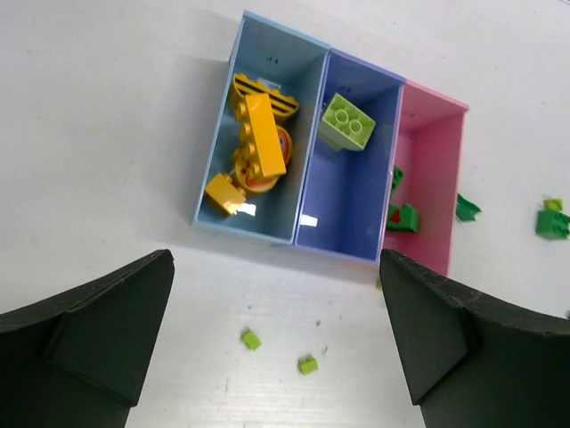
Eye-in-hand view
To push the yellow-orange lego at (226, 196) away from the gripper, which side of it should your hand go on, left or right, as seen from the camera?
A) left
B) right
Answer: B) right
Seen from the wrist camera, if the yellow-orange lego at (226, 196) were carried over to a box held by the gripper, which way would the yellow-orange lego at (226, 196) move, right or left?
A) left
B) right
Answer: B) right
